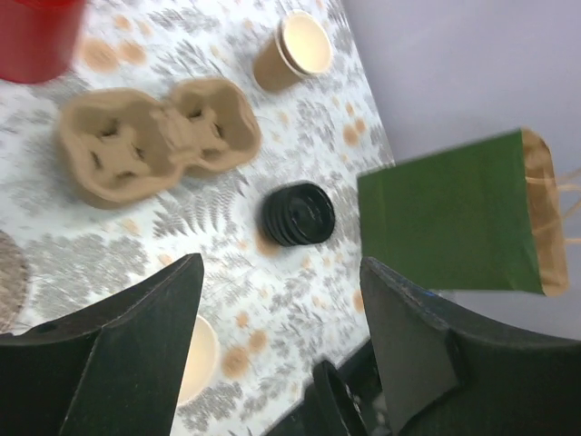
L/R offset from the fingertips to the cup at pixel (x=297, y=54): Right: 1.7 centimetres.
viewer distance to the floral table cover at pixel (x=283, y=309): 52.4 centimetres.
fingers to the cup at pixel (x=297, y=54) forward along the gripper's pointing direction: 38.7 centimetres.
